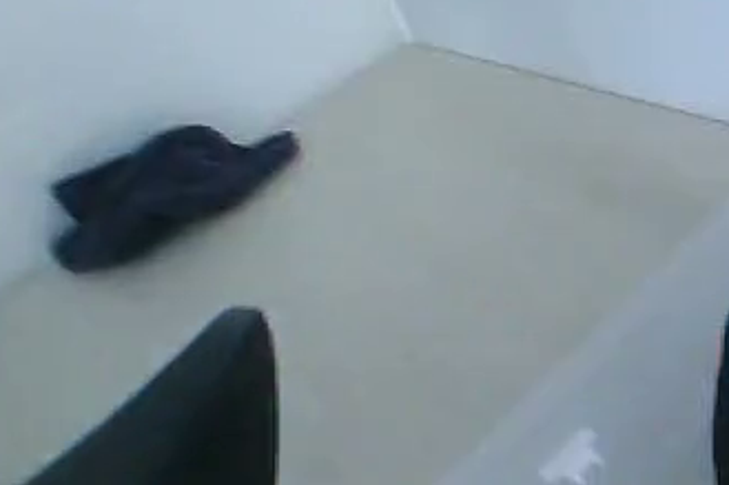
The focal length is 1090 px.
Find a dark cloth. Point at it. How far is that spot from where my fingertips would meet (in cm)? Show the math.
Where the fingertips would meet: at (495, 381), depth ≈ 12.0 cm
Dark cloth: at (189, 173), depth ≈ 86.3 cm
Ahead = object depth - fingertip depth = 86.3 - 12.0 = 74.3 cm
Right of the fingertips ≈ -24.4 cm
Down from the fingertips ≈ 3.3 cm
Total distance = √(ahead² + right² + down²) = √(74.3² + (-24.4)² + 3.3²) = 78.3 cm
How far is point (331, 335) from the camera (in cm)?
64.7
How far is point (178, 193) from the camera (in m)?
0.843
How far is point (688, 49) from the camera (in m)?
0.667
